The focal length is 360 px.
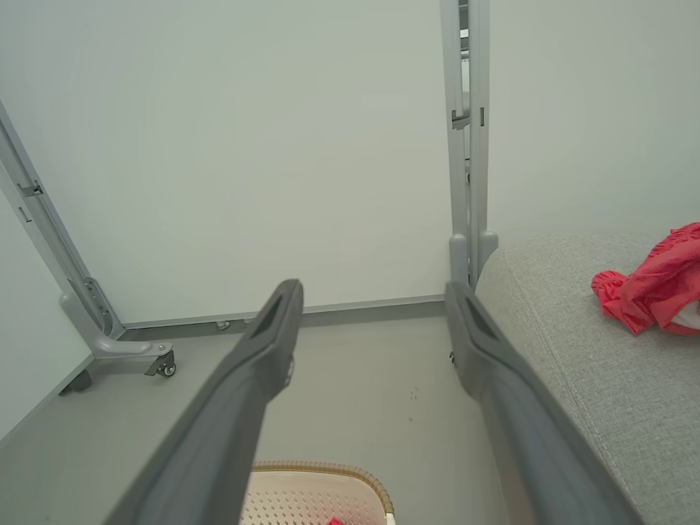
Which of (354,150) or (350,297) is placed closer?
(354,150)

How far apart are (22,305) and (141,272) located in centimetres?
25.0

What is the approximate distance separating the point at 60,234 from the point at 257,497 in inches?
32.67

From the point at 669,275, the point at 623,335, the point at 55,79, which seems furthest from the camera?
the point at 55,79

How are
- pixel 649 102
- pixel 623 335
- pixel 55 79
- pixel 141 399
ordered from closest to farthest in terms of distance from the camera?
1. pixel 623 335
2. pixel 649 102
3. pixel 55 79
4. pixel 141 399

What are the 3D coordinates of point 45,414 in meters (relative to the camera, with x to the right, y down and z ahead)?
(-0.749, 0.374, 0.874)

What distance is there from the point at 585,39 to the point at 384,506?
80.7cm

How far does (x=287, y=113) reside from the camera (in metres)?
0.731

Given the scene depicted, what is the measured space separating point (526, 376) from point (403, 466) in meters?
0.614

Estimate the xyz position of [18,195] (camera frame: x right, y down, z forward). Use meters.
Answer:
(-0.718, -0.145, 0.769)

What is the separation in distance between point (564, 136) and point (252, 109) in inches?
24.80

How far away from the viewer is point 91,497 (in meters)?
0.651

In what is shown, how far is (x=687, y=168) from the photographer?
687mm

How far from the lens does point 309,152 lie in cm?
76.2

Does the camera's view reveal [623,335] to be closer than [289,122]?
Yes

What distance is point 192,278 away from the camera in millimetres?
940

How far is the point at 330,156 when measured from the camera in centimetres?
76.2

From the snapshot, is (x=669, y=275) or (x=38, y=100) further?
(x=38, y=100)

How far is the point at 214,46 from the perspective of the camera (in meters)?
0.687

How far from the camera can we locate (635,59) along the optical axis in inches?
24.32

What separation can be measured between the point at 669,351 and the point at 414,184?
567 mm

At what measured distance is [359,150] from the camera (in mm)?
751

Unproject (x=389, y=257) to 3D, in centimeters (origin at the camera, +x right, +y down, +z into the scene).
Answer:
(9.4, -1.1, 85.8)
